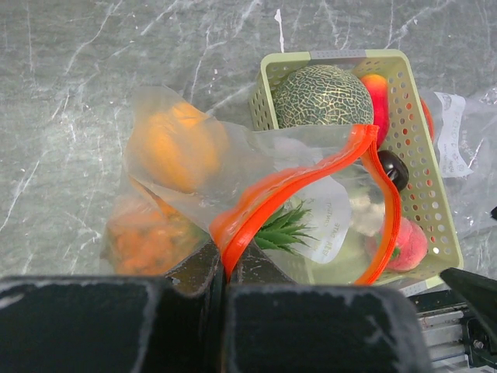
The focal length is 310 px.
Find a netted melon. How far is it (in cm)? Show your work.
Position in the image: (324, 95)
Edges: (273, 97), (368, 93)
Size in pixels = sqrt((368 - 273)**2 + (97 - 93)**2) = 95 px
Real size ~ 10.0 cm
Distance = focal length * real size / size in pixels = 310 * 10.0 / 95 = 32.6 cm
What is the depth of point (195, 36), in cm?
40.0
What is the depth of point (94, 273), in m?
0.329
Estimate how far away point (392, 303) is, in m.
0.032
